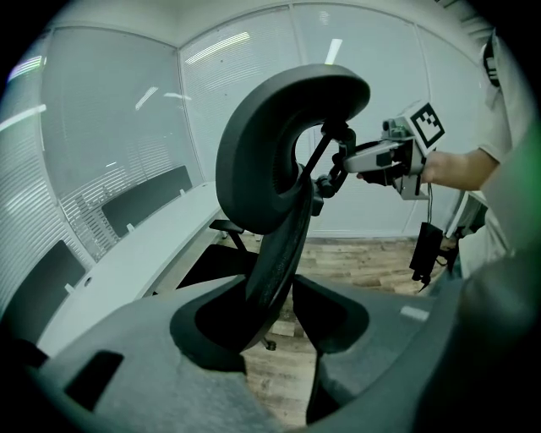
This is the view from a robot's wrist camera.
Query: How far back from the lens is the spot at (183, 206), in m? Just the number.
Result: 0.822
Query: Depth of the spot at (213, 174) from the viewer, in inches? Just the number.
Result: 51.8
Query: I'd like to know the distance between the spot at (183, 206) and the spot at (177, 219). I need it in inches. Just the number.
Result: 7.3
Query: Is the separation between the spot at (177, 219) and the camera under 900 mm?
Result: Yes.
